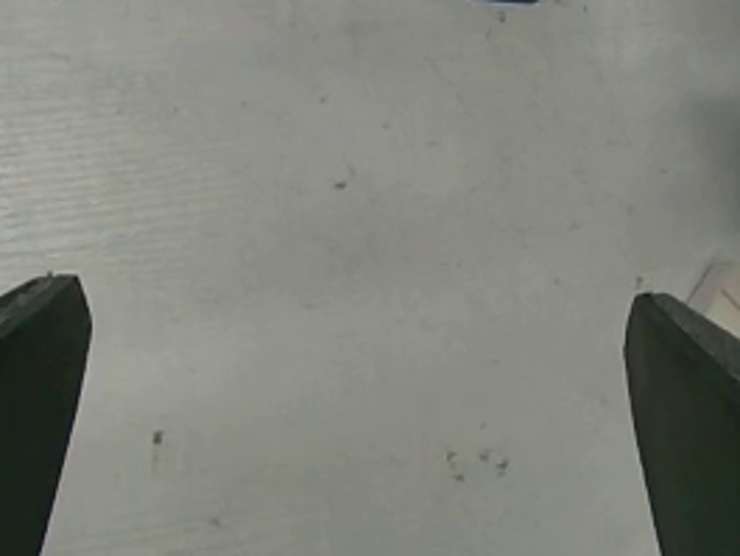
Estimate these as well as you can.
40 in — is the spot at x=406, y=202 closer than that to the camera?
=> Yes
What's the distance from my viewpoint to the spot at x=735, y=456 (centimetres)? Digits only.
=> 10.1
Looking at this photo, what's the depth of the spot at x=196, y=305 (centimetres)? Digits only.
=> 34.2
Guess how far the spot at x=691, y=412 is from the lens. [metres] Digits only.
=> 0.116
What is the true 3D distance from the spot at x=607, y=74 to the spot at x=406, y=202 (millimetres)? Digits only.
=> 92
